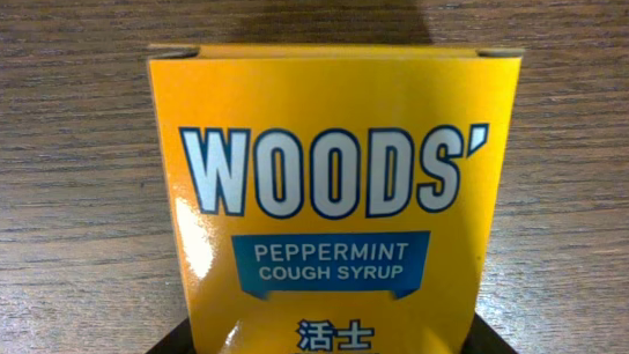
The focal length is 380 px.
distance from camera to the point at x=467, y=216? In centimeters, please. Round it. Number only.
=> 6
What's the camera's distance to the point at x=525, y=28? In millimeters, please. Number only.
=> 94
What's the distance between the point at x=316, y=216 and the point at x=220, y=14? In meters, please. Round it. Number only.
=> 0.06
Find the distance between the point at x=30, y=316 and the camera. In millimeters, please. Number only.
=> 116
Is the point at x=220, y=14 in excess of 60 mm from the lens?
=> yep
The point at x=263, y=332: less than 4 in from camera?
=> yep
